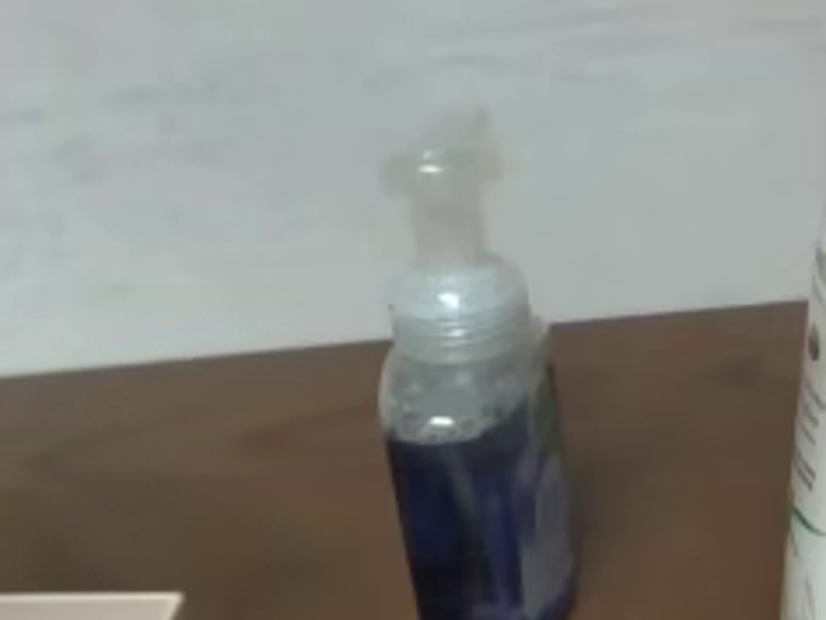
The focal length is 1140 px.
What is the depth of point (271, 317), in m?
0.59
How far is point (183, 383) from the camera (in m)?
0.59
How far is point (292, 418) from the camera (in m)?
0.55
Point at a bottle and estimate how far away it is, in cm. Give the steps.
Position in the image: (470, 401)
Edge pixels: (383, 410), (553, 386)
Size in the image = √((553 − 383)² + (410 − 386)²) = 172 px
Real size ≈ 5.3 cm
Distance = focal length × real size ÷ size in the image = 1140 × 5.3 ÷ 172 = 35.1 cm
